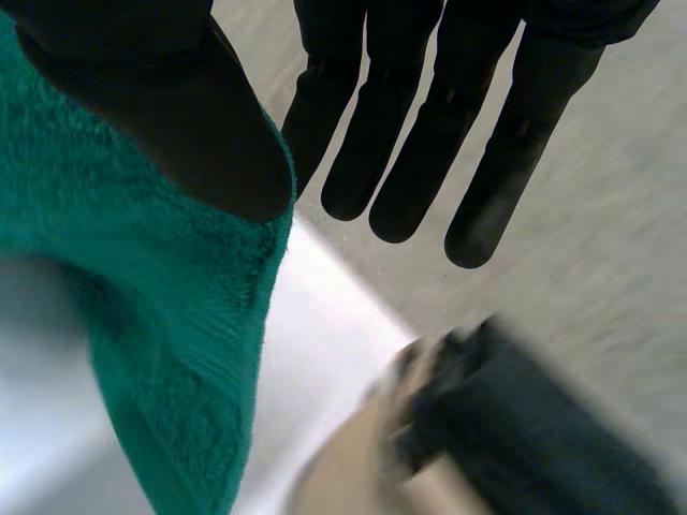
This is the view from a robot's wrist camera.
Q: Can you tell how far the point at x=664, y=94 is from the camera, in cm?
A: 52.6 centimeters
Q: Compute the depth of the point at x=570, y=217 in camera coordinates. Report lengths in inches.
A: 23.0 inches
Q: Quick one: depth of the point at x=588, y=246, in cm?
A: 58.3 centimeters
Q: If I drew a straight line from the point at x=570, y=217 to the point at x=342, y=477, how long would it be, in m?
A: 0.489 meters
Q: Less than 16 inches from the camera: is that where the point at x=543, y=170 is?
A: no
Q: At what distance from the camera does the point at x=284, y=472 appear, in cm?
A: 32.5 centimeters
